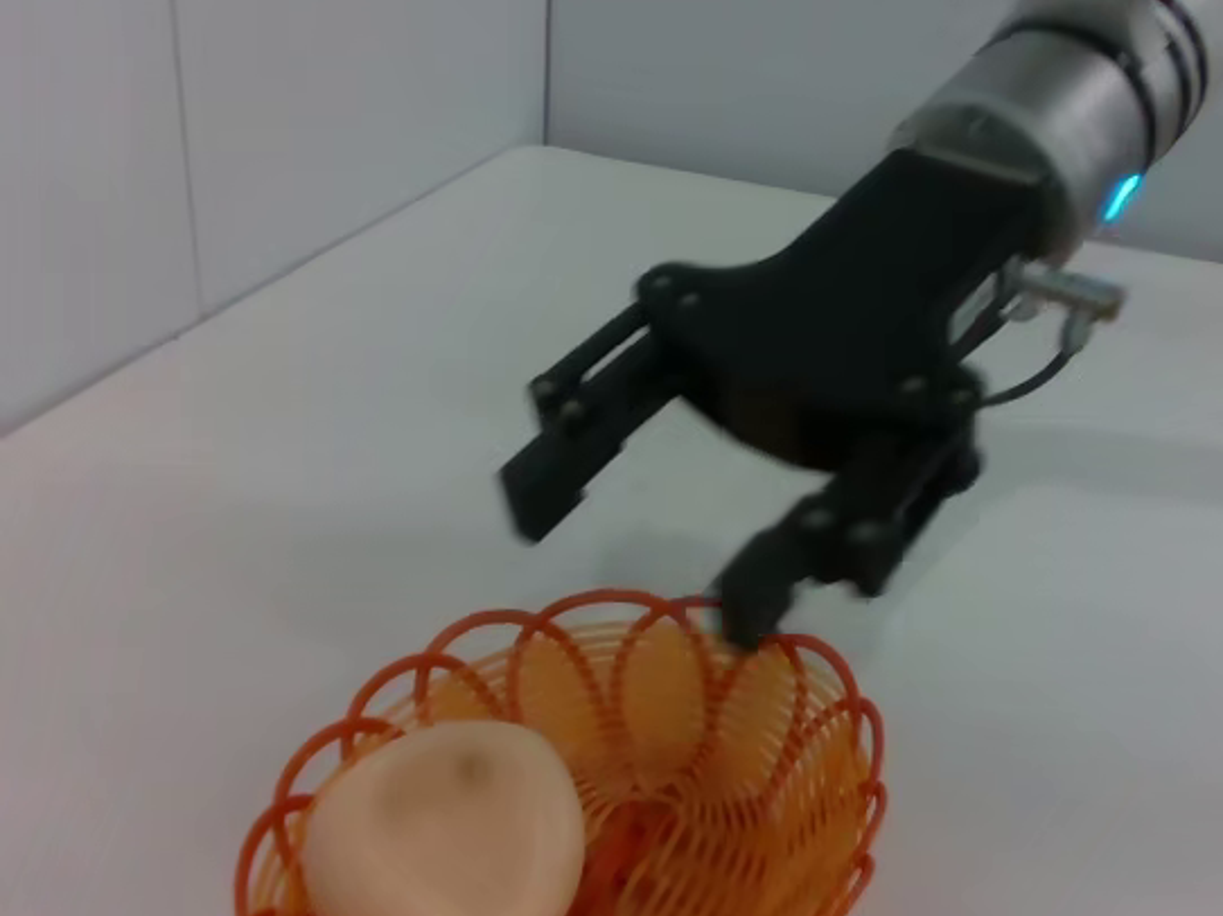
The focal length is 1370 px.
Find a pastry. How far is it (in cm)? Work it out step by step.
Location: (441, 853)
Endpoints: (311, 895), (583, 821)
Size in pixels = √((583 - 311)² + (895 - 821)²) = 282 px
Real size ≈ 6.3 cm
Depth = focal length · real size / size in pixels = 1370 · 6.3 / 282 = 30.6 cm
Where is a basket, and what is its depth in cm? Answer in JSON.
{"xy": [678, 815], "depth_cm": 36.5}
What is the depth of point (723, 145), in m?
0.903
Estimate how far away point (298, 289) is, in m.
0.680
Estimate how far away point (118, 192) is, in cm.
55.5
